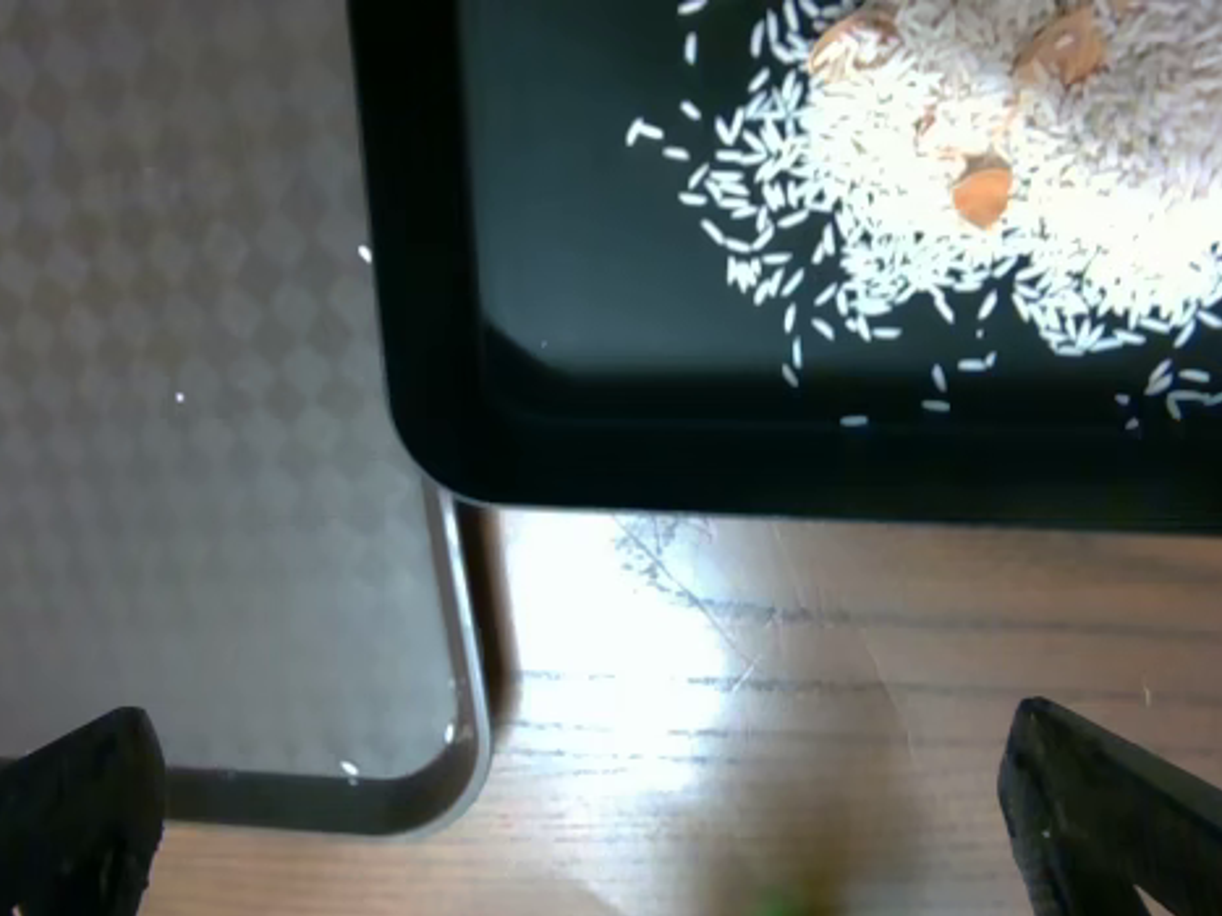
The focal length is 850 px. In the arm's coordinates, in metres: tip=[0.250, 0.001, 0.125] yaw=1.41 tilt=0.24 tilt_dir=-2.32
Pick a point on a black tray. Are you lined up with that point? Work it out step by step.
Black tray: at (587, 393)
Going straight down, the gripper lands at: (666, 470)
Error right in the image ≈ -0.023 m
Error up in the image ≈ 0.015 m
Image right, in the arm's axes = (cos(yaw), sin(yaw)) = (cos(1.41), sin(1.41)) = (0.160, 0.987)
Image up, in the arm's axes = (-sin(yaw), cos(yaw)) = (-0.987, 0.160)
Move = error right × image right + error up × image up = -0.023 × (0.160, 0.987) + 0.015 × (-0.987, 0.160) = (-0.018, -0.020) m
Goal = tip + move = (0.250, 0.001) + (-0.018, -0.020) = (0.232, -0.019) m
Length of the move = √((-0.018)² + (-0.020)²) = 0.027 m
Lined up (within 0.02 m)? 0.027 ≥ 0.02, so no
